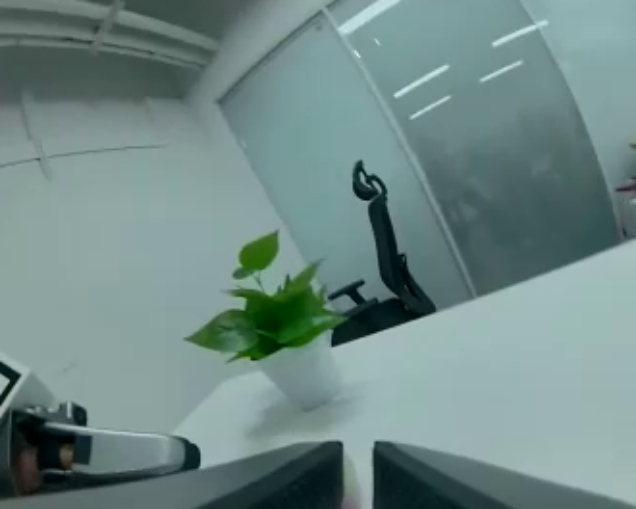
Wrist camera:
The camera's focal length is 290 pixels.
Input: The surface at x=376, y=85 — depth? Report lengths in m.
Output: 1.84 m
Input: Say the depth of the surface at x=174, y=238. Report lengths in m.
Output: 1.84 m
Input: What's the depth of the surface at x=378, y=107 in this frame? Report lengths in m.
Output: 1.88 m
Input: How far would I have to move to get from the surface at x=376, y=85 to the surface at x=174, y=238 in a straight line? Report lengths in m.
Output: 1.63 m
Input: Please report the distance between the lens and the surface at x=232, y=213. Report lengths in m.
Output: 2.28 m
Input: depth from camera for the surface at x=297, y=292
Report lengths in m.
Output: 0.35 m
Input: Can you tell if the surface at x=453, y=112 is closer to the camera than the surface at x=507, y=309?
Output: No
